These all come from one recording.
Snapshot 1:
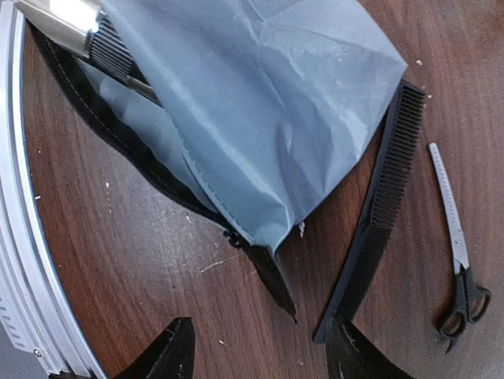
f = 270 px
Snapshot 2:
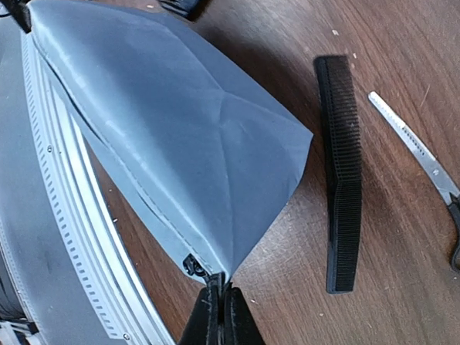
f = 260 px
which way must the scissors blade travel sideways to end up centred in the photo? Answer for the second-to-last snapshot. left
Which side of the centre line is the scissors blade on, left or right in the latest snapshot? right
